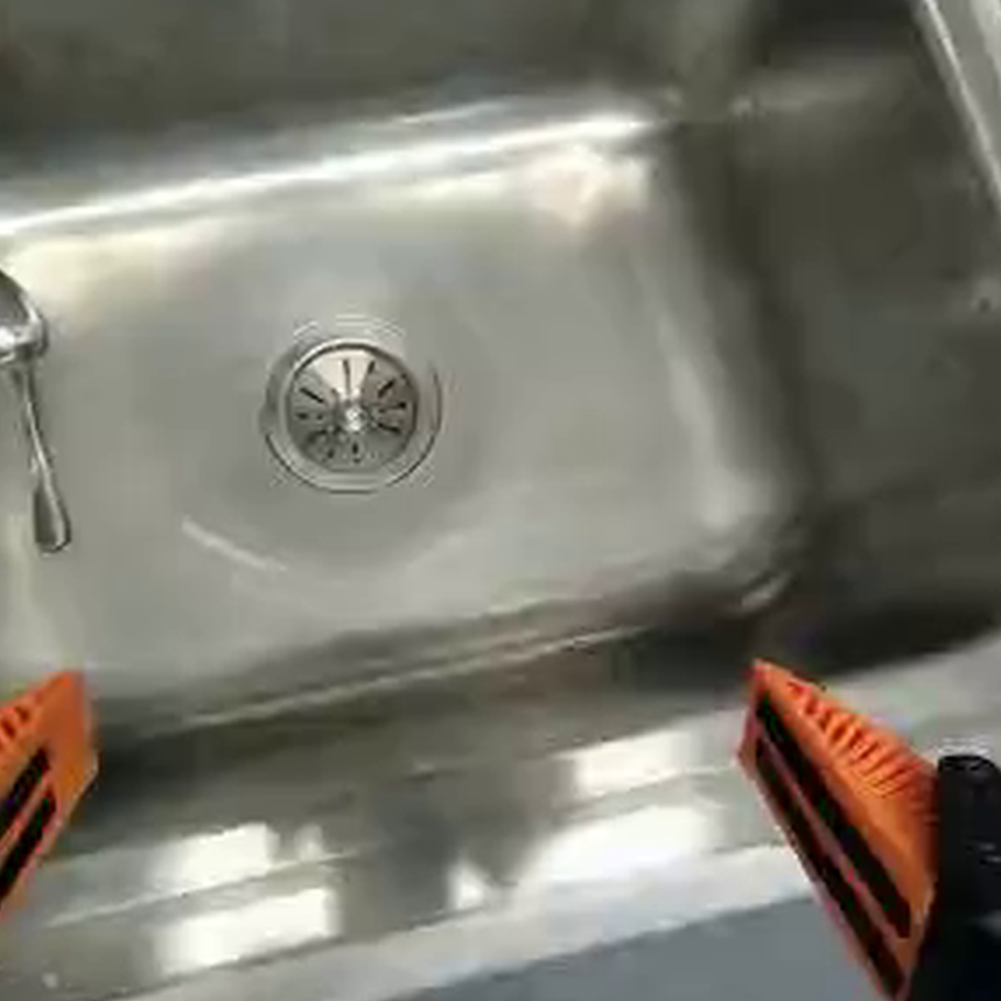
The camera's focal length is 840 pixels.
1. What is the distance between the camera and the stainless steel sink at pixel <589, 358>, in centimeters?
54.0 centimeters.
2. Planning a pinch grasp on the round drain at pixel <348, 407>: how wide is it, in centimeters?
10.4 centimeters.
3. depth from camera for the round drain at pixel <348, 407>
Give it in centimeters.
53.4 centimeters.
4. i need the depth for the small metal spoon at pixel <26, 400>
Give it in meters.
0.517 meters.
